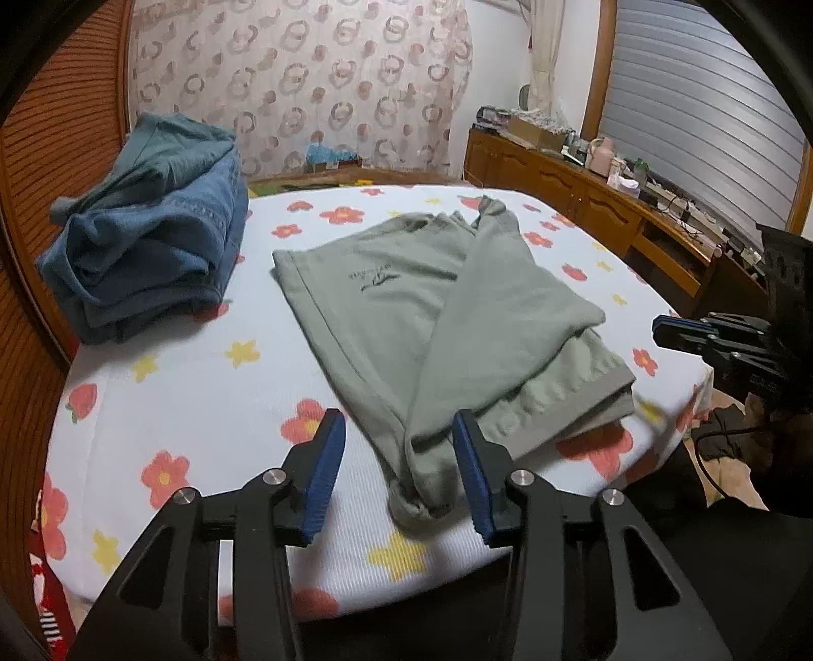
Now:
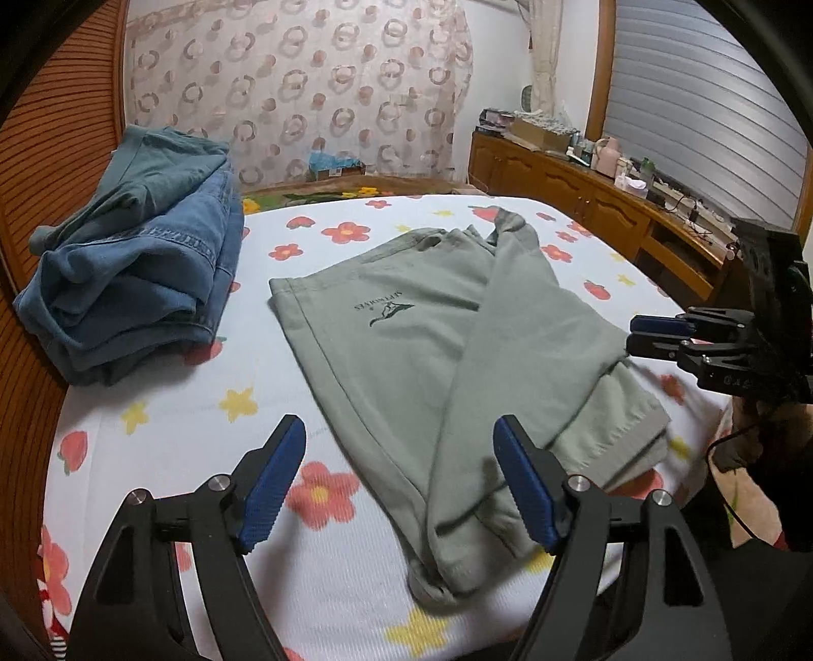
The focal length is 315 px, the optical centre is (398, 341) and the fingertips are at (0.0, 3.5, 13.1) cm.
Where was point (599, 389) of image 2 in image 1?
[566, 347]
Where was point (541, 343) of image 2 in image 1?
[514, 307]
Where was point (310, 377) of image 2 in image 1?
[308, 331]
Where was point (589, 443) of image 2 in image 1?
[555, 390]
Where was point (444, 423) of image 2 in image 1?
[423, 367]
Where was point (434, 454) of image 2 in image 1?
[414, 391]
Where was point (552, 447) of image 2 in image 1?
[520, 392]
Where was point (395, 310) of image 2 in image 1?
[384, 279]
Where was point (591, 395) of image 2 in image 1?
[559, 353]
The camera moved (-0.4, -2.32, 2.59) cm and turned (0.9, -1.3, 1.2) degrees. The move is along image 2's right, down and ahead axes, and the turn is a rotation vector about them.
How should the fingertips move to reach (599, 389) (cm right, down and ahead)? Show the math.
Same point in image 1: (566, 347)
Lens distortion: too large to triangulate
Estimated depth ≈ 16.1 cm
Right of the camera ≈ 12.2 cm
Down from the camera ≈ 2.9 cm
From the fingertips = (right, down, depth) - fingertips = (12.2, 2.9, 16.1) - (0.0, 3.5, 13.1) = (12.2, -0.6, 3.0) cm
If I closed now, would that point be between the fingertips? no
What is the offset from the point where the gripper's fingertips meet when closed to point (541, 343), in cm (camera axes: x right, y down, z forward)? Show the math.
Same point in image 1: (514, 307)
Lens distortion: small
Without the rotation = (514, 307) rotated by (-0.9, 1.3, -1.2) degrees = (521, 309)
Shift in y = 309 - 343 = -34 px
Pixels from centre = 309 - 341 = -32 px
Depth = (focal length × move down - pixels from centre × move ahead) / shift = (315 × (-2.32) - (-32) × 2.59) / (-34) = (-730.8 - (-82.88)) / (-34) = -647.92 / (-34) = 19.1 cm
Right of the camera ≈ 9.4 cm
Down from the camera ≈ 0.2 cm
From the fingertips = (right, down, depth) - fingertips = (9.4, 0.2, 19.1) - (0.0, 3.5, 13.1) = (9.4, -3.3, 6.0) cm
If I closed now, would that point be between the fingertips? no
